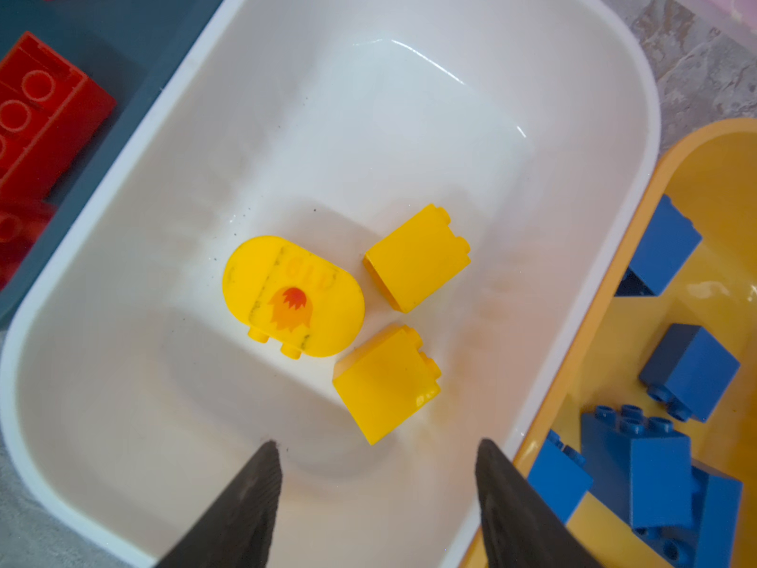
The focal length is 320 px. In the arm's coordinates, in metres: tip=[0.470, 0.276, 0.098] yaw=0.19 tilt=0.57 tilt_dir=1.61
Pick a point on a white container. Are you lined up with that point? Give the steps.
White container: pixel (330, 115)
Spot straight below the gripper: (362, 410)
Offset right in the picture ≈ -0.017 m
Offset up in the picture ≈ 0.140 m
Picture right, in the arm's axes = (cos(yaw), sin(yaw)) = (cos(0.19), sin(0.19)) = (0.982, 0.189)
Picture up, in the arm's axes = (-sin(yaw), cos(yaw)) = (-0.189, 0.982)
Move = offset right × picture right + offset up × picture up = -0.017 × (0.982, 0.189) + 0.140 × (-0.189, 0.982) = (-0.043, 0.134) m
Goal = tip + move = (0.470, 0.276) + (-0.043, 0.134) = (0.427, 0.410) m
Distance to move = √((-0.043)² + 0.134²) = 0.141 m
Lined up (within 0.02 m)? 0.141 ≥ 0.02, so no
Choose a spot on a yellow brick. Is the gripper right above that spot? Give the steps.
Yellow brick: pixel (418, 257)
Spot straight below the gripper: (362, 410)
Offset right in the picture ≈ 0.024 m
Offset up in the picture ≈ 0.063 m
Picture right, in the arm's axes = (cos(yaw), sin(yaw)) = (cos(0.19), sin(0.19)) = (0.982, 0.189)
Picture up, in the arm's axes = (-sin(yaw), cos(yaw)) = (-0.189, 0.982)
Move = offset right × picture right + offset up × picture up = 0.024 × (0.982, 0.189) + 0.063 × (-0.189, 0.982) = (0.012, 0.066) m
Goal = tip + move = (0.470, 0.276) + (0.012, 0.066) = (0.482, 0.342) m
Distance to move = √(0.012² + 0.066²) = 0.067 m
Lined up (within 0.02 m)? 0.067 ≥ 0.02, so no
